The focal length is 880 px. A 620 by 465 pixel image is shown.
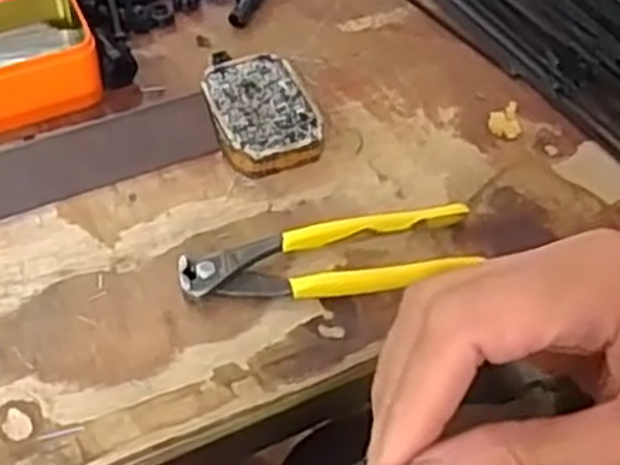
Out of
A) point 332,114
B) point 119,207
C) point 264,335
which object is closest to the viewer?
point 264,335

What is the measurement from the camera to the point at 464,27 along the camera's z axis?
62.0 cm

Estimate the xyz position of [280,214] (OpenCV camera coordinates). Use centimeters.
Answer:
(-1.8, -1.0, 51.7)

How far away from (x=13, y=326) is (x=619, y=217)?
13.42 inches

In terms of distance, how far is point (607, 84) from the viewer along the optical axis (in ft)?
1.878

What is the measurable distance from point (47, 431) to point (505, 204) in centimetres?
28.4

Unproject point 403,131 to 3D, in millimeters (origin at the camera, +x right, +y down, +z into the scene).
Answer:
(59, -64, 556)

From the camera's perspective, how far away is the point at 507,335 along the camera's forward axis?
0.220 meters

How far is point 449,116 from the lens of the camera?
0.566m

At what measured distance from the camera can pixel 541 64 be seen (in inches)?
23.14

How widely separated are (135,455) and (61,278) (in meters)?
0.114

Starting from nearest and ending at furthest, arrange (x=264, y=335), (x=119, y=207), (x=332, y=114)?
(x=264, y=335)
(x=119, y=207)
(x=332, y=114)

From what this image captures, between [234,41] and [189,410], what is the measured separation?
0.924 feet

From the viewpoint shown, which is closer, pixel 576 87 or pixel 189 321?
pixel 189 321

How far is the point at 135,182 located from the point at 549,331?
349mm

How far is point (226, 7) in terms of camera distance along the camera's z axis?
2.065 feet

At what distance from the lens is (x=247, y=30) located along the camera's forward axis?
0.614 meters

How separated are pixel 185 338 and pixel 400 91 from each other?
0.228 metres

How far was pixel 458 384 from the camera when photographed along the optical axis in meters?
0.223

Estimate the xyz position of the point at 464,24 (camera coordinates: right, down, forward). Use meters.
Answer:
(0.108, -0.146, 0.623)

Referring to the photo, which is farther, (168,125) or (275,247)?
(168,125)

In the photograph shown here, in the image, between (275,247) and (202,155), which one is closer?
(275,247)

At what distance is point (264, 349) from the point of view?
1.498 ft
